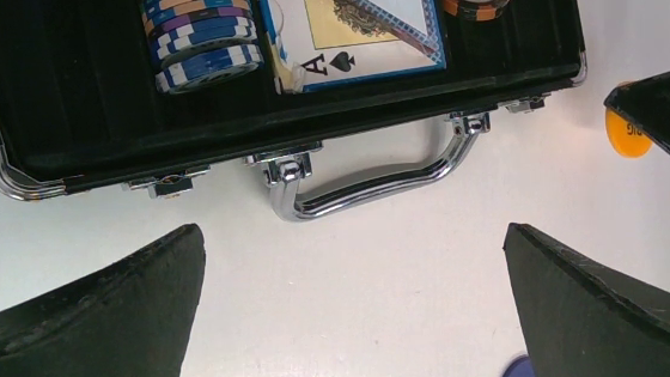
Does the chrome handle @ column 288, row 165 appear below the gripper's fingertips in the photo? no
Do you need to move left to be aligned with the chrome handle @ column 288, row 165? yes
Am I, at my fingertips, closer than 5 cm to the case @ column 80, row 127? no
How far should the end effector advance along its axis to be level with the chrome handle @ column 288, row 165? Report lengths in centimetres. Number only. 5.7
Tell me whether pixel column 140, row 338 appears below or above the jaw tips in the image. below
